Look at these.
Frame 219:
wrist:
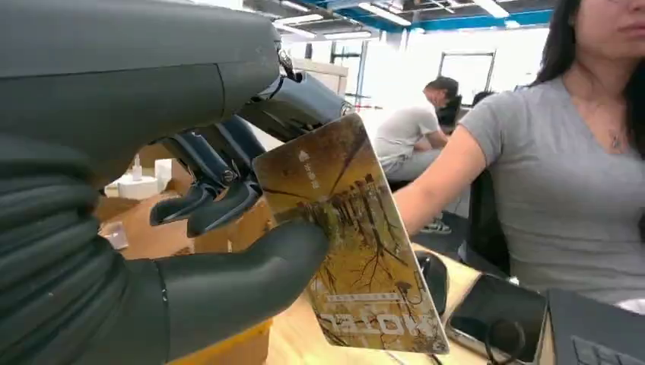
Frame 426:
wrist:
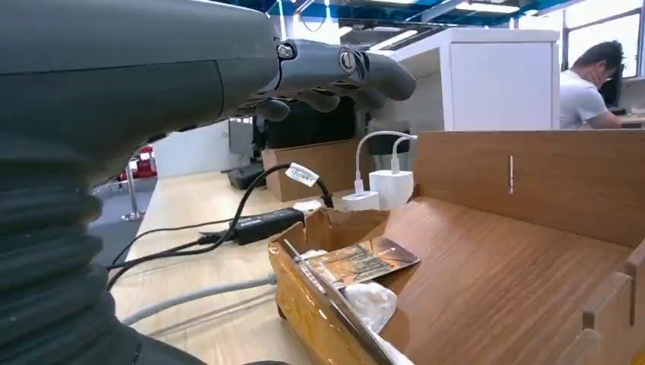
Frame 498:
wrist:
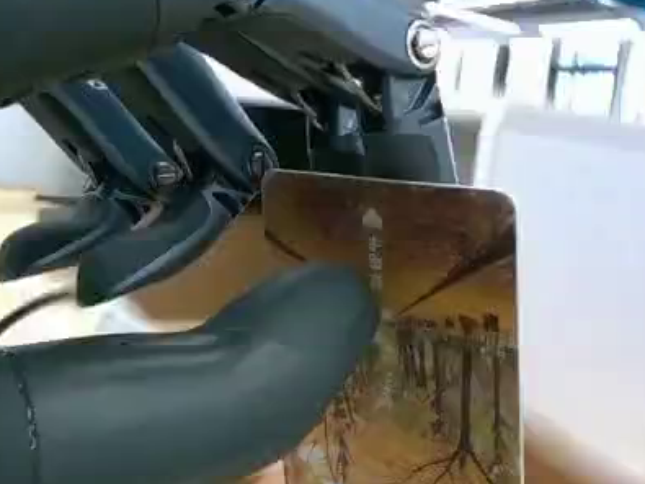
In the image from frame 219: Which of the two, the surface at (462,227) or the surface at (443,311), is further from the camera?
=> surface at (462,227)
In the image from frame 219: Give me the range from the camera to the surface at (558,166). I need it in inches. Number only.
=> 19.6
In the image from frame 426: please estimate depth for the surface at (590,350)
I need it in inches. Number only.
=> 3.8
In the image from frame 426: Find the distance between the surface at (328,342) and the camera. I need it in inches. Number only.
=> 6.5
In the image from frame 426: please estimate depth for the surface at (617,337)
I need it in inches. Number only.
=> 4.2
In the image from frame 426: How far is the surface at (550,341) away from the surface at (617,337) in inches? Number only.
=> 1.4
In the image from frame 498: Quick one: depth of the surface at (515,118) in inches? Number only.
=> 15.3
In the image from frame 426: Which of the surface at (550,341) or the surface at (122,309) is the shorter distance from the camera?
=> surface at (550,341)
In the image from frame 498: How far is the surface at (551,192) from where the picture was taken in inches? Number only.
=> 16.0
